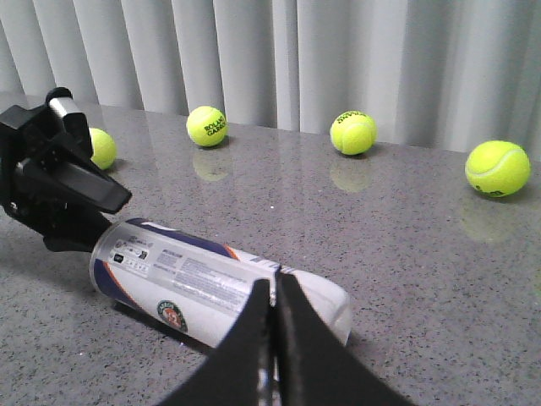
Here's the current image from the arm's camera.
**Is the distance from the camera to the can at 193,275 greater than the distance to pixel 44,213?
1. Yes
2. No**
2

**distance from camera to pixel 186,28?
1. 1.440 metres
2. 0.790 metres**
2

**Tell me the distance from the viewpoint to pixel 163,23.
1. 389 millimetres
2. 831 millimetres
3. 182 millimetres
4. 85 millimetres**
2

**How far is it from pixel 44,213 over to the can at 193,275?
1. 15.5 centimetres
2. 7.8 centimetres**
1

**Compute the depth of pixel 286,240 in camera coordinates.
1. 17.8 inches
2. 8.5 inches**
1

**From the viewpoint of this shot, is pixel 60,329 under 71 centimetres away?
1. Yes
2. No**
1

